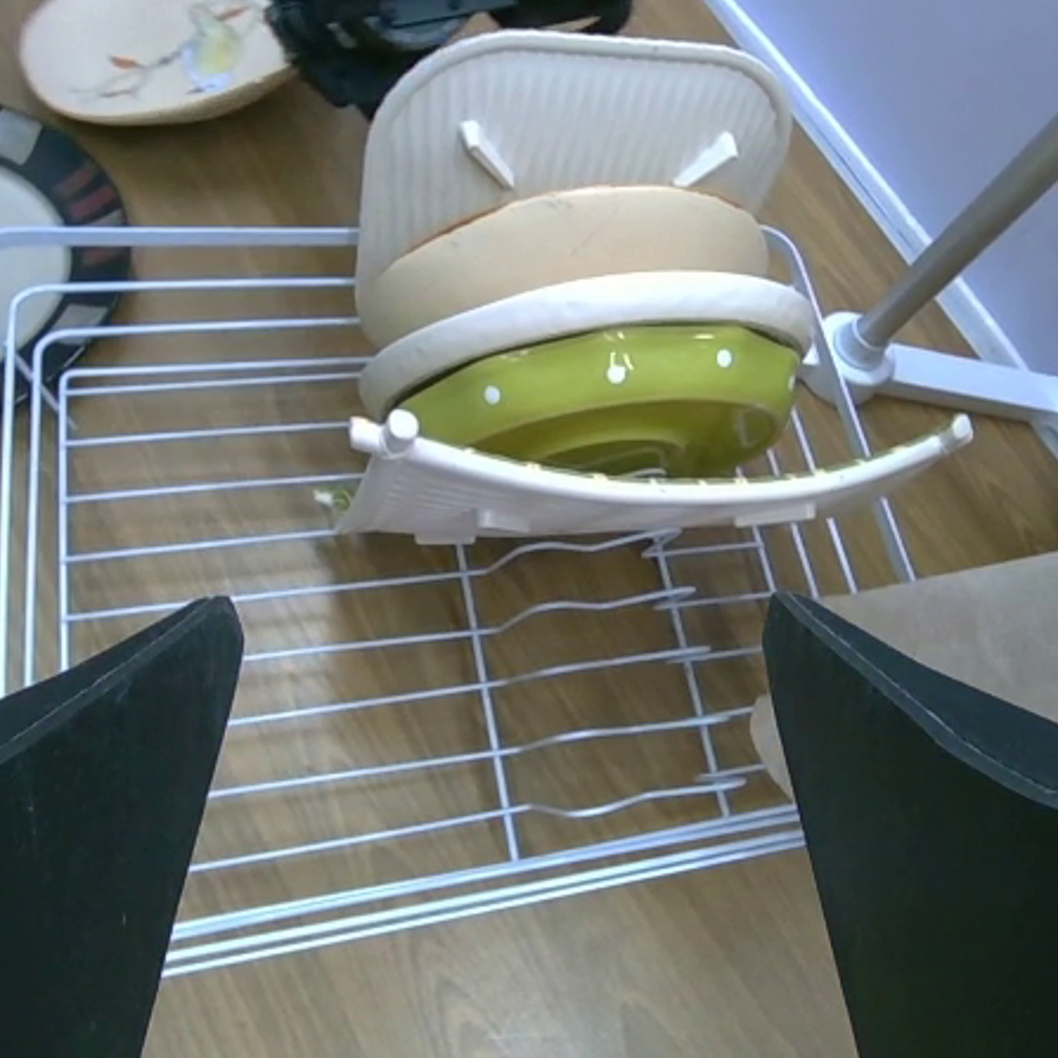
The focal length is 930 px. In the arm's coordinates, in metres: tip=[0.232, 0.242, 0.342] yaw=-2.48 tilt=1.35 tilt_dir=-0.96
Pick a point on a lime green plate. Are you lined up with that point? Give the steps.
Lime green plate: at (623, 398)
Going straight down, the gripper lands at: (362, 847)
Gap right in the image ≈ 0.076 m
Gap up in the image ≈ 0.141 m
Image right, in the arm's axes = (cos(yaw), sin(yaw)) = (cos(-2.48), sin(-2.48)) = (-0.789, -0.614)
Image up, in the arm's axes = (-sin(yaw), cos(yaw)) = (0.614, -0.789)
Move = gap right × image right + gap up × image up = 0.076 × (-0.789, -0.614) + 0.141 × (0.614, -0.789) = (0.027, -0.158) m
New position = tip + move = (0.232, 0.242) + (0.027, -0.158) = (0.259, 0.084) m
Length of the move = √(0.027² + (-0.158)²) = 0.160 m
Lined up (within 0.02 m)? 0.160 ≥ 0.02, so no
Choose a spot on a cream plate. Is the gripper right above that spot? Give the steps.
Cream plate: at (576, 235)
Going straight down, the gripper lands at: (362, 847)
Gap right in the image ≈ 0.057 m
Gap up in the image ≈ 0.209 m
Image right, in the arm's axes = (cos(yaw), sin(yaw)) = (cos(-2.48), sin(-2.48)) = (-0.789, -0.614)
Image up, in the arm's axes = (-sin(yaw), cos(yaw)) = (0.614, -0.789)
Move = gap right × image right + gap up × image up = 0.057 × (-0.789, -0.614) + 0.209 × (0.614, -0.789) = (0.083, -0.200) m
New position = tip + move = (0.232, 0.242) + (0.083, -0.200) = (0.315, 0.042) m
Length of the move = √(0.083² + (-0.200)²) = 0.217 m
Lined up (within 0.02 m)? 0.217 ≥ 0.02, so no
